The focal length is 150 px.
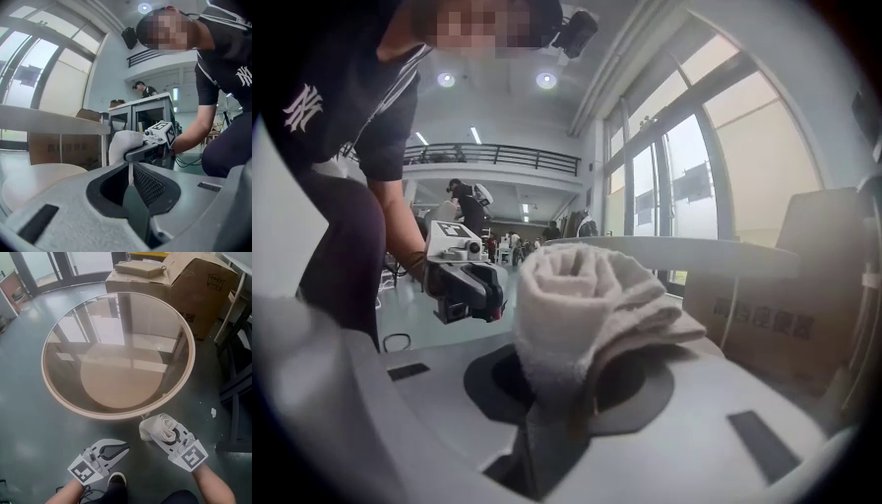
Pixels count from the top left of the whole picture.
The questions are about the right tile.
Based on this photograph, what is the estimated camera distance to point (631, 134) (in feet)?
8.47

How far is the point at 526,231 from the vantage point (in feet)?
20.29

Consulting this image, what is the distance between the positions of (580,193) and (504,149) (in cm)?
296.7

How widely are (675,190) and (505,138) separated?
5248mm

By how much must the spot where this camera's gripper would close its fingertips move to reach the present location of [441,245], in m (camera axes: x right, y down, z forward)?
(-0.179, -0.064, 0.069)

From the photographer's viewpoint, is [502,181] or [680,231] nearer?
[680,231]

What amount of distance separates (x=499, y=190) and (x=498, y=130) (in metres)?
2.15

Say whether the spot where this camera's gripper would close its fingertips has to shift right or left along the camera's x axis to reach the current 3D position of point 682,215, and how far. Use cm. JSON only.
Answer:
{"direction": "right", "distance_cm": 145.8}

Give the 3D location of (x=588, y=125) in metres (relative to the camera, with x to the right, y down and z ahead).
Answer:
(0.618, -4.304, 4.116)

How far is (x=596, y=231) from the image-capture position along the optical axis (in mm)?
3183

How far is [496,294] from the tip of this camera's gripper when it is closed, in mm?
81

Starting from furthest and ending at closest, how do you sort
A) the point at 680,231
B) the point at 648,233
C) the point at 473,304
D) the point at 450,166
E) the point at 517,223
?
the point at 517,223, the point at 450,166, the point at 648,233, the point at 680,231, the point at 473,304

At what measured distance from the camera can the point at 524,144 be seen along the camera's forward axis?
425.8 cm

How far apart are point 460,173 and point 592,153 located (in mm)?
4005

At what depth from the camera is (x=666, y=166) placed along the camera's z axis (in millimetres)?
1806

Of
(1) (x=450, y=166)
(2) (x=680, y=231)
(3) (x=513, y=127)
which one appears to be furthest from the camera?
(3) (x=513, y=127)

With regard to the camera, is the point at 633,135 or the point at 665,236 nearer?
the point at 665,236

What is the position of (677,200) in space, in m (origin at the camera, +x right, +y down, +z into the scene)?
(1.447, -0.695, 1.675)

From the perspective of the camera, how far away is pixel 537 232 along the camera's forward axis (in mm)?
6296

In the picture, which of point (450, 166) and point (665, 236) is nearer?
point (665, 236)

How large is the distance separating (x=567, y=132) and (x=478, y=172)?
11.236 ft

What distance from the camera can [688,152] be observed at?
1428mm

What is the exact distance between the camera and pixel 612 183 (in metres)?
3.43

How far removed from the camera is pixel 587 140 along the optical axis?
4221 millimetres

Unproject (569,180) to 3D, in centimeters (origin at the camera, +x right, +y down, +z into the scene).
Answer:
(-1.6, -233.0, 448.5)

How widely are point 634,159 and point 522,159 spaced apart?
3.50 metres
